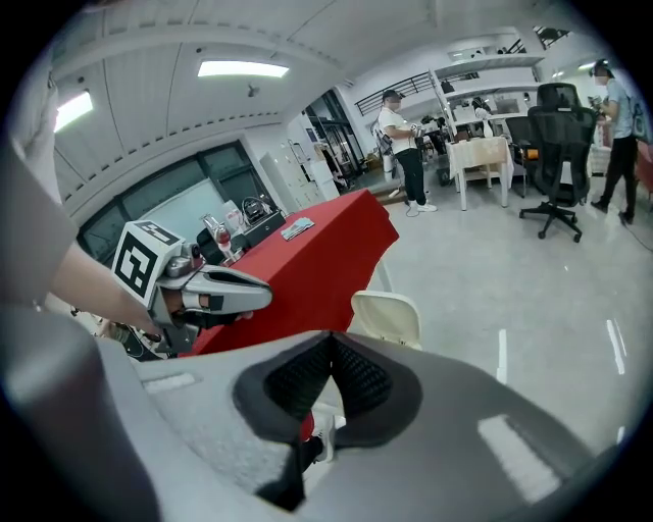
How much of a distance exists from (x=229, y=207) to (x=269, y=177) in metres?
1.490

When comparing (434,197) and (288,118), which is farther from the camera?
(288,118)

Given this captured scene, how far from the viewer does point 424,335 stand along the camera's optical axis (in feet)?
2.462

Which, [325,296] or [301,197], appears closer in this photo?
[325,296]

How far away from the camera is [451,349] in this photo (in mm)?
613

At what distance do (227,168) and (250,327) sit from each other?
3.919 m

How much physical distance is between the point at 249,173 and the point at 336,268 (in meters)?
3.853

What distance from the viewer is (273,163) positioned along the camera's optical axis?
2962mm

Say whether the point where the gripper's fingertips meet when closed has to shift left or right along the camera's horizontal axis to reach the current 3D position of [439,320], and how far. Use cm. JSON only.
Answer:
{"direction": "right", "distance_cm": 67.8}

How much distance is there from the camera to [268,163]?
3032 millimetres

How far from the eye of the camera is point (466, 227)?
1.258 m

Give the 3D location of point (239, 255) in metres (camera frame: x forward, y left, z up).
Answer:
(0.645, 0.401, -0.008)

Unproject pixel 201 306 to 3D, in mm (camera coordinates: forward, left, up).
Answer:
(144, 145, -61)

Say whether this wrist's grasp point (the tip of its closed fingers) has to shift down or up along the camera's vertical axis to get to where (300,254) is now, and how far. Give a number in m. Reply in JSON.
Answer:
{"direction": "up", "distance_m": 0.051}

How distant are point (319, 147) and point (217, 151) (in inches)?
105.70

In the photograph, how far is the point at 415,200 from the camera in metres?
2.003

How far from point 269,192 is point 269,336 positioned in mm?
3794

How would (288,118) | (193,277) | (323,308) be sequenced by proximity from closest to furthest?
(193,277)
(323,308)
(288,118)

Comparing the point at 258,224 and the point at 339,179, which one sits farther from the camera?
the point at 339,179

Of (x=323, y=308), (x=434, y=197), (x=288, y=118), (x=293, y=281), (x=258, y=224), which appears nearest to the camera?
(x=293, y=281)

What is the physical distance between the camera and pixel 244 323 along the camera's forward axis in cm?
26.5

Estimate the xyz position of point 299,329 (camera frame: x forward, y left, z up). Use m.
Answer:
(0.349, 0.069, -0.184)

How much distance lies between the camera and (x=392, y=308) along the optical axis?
354 millimetres

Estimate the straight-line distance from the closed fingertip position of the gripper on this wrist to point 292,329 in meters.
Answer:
0.272

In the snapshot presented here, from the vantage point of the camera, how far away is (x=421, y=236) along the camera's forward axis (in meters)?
1.515

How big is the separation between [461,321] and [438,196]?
2141mm

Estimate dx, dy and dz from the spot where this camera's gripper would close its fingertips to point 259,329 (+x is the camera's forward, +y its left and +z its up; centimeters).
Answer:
(17.8, 13.3, -10.4)
